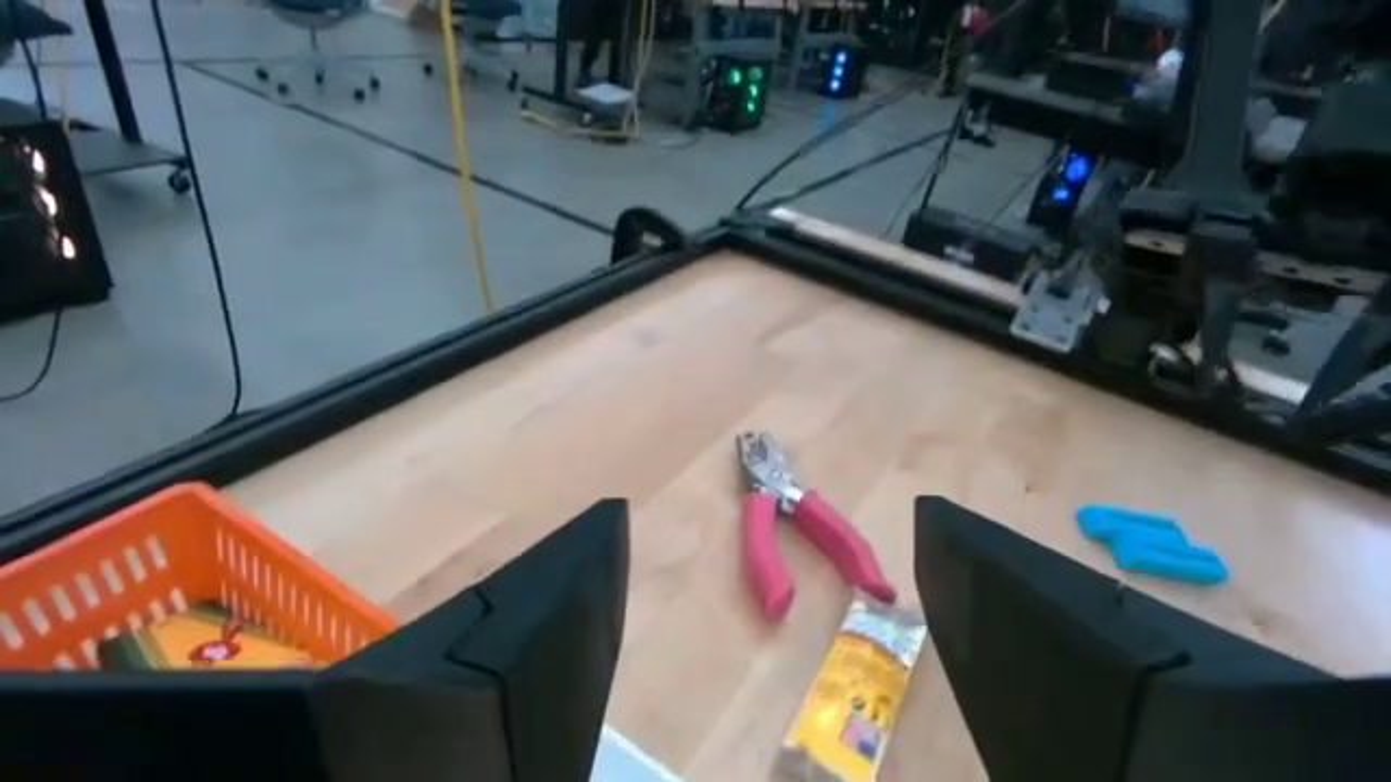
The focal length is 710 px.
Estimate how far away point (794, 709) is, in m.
0.285
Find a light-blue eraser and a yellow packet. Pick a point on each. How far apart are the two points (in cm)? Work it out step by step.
Light-blue eraser: at (1185, 563), depth: about 38.2 cm
Yellow packet: at (837, 737), depth: about 25.8 cm
Gap across the image: about 21.8 cm
Depth gap = 38.2 - 25.8 = 12.4 cm
Total distance = sqrt(gap across the image^2 + depth gap^2) = sqrt(21.8^2 + 12.4^2) = 25.1 cm
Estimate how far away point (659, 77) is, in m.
4.777
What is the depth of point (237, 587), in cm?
26.1
